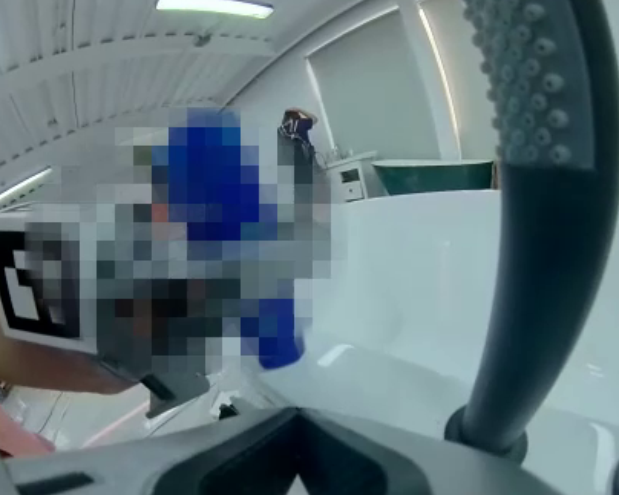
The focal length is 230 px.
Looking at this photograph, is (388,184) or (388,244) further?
(388,184)

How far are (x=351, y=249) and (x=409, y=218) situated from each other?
22.9 centimetres

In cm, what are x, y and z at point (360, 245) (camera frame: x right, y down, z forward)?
(18.7, -0.8, 83.8)

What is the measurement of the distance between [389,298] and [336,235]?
0.993ft

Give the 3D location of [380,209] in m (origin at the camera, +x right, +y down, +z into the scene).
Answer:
(0.246, -0.137, 0.796)

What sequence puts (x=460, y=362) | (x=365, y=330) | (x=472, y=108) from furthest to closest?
(x=472, y=108), (x=365, y=330), (x=460, y=362)

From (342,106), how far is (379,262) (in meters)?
3.126

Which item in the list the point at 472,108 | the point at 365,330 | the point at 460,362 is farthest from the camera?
the point at 472,108

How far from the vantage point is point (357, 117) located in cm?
307.5

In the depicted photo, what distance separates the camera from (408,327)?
76.1 centimetres

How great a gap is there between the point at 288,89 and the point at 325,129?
956 millimetres

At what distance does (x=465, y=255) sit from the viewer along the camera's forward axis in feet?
2.009

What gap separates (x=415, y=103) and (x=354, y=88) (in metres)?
0.864

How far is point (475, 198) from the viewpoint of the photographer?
577mm

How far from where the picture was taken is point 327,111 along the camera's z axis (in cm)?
330.3

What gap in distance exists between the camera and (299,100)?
3.477 m

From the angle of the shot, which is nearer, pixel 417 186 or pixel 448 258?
pixel 448 258

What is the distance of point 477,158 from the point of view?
7.766 feet

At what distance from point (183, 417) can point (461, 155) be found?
346.9 centimetres

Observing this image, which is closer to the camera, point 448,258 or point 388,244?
point 448,258

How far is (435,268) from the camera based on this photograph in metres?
0.682

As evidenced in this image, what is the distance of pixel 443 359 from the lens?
62.1 centimetres

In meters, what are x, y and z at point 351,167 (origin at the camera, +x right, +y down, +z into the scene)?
(0.515, -0.996, 2.855)
